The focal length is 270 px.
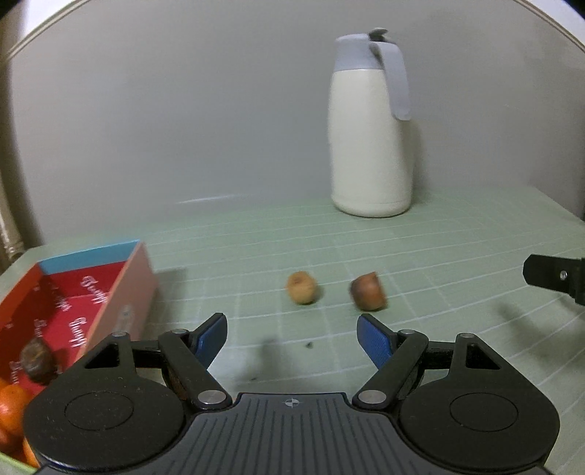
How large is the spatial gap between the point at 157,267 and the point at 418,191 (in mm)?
458

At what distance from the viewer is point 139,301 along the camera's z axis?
0.717 feet

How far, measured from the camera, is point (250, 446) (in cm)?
4.5

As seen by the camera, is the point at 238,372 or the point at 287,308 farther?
the point at 287,308

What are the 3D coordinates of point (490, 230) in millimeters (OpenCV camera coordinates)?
(285, -31, 317)

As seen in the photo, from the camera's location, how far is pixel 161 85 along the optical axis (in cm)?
37.9

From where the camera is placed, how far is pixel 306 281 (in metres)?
0.227

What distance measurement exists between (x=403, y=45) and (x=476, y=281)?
16.93 inches

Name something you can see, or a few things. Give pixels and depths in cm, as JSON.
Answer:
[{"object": "worktop", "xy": [421, 256], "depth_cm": 28.4}, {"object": "red box", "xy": [121, 289], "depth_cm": 18.5}]

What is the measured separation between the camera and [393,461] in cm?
3.9

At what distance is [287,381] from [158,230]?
355 millimetres

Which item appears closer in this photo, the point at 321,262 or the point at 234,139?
the point at 321,262

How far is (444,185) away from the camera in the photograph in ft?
1.622

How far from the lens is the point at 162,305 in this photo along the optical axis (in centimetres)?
24.8

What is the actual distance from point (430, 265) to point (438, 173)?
31.6cm

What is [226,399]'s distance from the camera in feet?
0.199

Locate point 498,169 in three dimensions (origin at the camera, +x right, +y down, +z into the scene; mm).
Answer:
(477, -191, 477)

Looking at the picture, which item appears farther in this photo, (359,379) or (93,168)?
(93,168)
